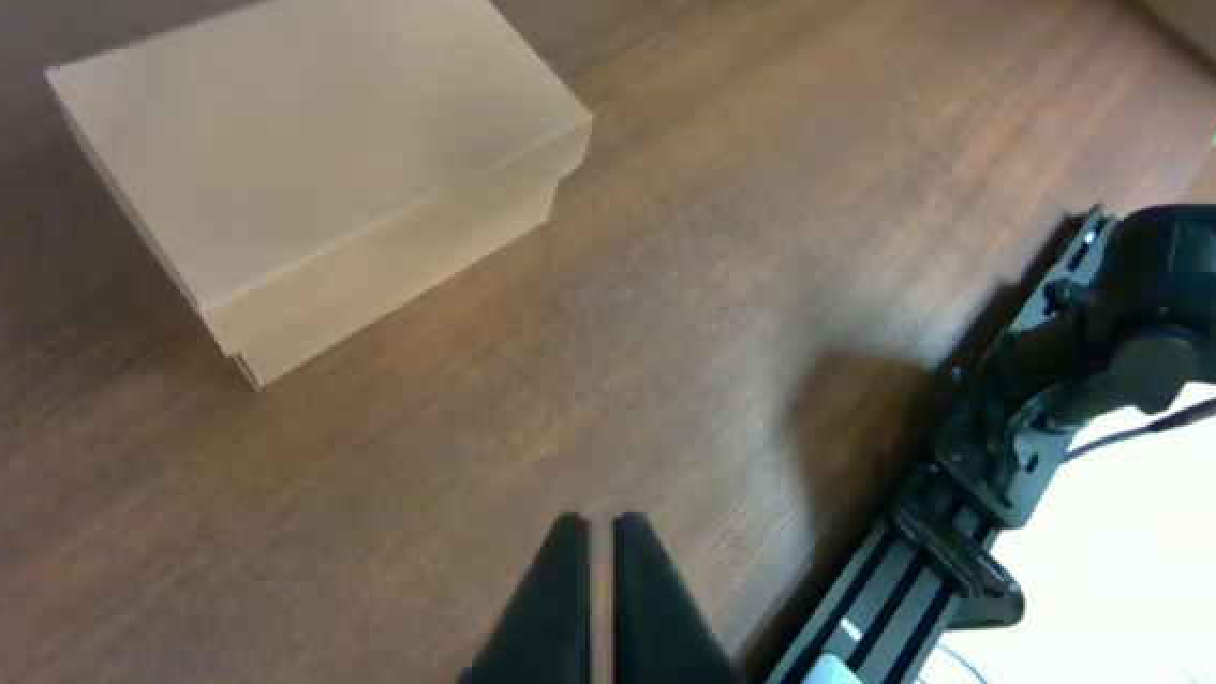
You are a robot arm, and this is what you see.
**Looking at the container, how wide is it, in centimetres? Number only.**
19.6

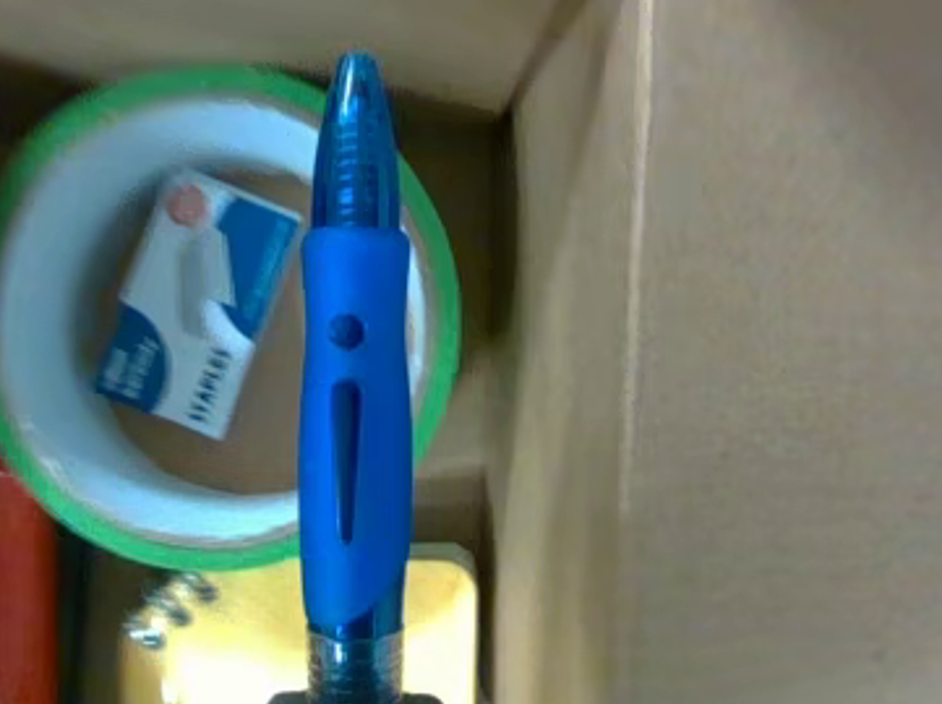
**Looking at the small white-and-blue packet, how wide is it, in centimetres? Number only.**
3.1

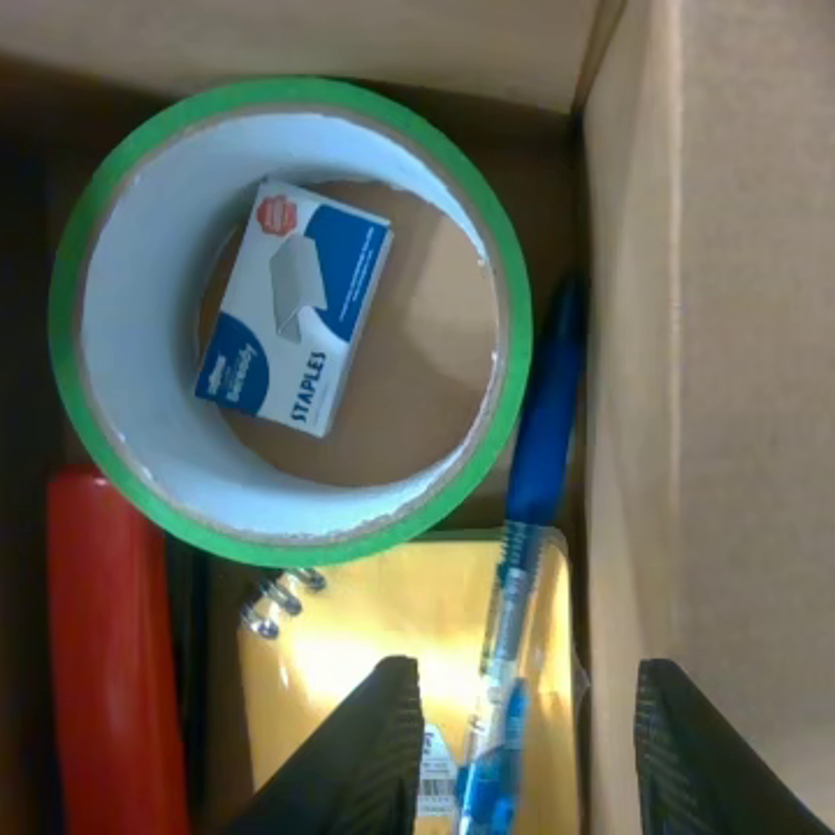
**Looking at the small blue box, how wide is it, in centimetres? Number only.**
3.1

